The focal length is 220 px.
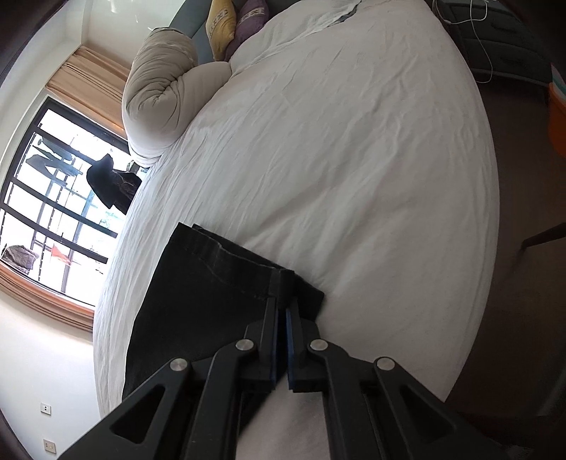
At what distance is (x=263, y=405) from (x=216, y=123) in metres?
0.521

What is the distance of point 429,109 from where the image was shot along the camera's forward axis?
0.113 metres

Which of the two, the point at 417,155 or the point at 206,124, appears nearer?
the point at 417,155

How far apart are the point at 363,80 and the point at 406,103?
0.075 meters

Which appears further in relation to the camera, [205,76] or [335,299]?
[205,76]

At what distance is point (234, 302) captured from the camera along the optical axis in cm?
15.1

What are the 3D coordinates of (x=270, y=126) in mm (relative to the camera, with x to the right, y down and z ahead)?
(-16, -147, 239)

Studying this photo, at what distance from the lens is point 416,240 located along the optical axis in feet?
0.318

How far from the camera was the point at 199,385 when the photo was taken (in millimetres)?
60

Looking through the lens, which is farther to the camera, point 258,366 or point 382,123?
point 382,123

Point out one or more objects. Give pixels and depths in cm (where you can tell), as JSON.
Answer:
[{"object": "pants", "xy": [198, 301], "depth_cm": 17.4}, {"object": "window", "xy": [46, 195]}, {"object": "sheet", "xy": [353, 159], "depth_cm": 14.1}, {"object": "rolled beige duvet", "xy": [159, 88], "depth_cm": 58.3}]

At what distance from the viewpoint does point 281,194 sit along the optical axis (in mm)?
173

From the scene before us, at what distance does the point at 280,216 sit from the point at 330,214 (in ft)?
0.141

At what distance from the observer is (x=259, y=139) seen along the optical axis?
24.0 centimetres

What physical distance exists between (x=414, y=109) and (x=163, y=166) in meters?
0.792

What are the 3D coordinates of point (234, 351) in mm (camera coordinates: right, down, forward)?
(-18, 40, 72)

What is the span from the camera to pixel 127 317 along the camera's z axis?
1.150 feet

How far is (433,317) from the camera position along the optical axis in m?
0.078
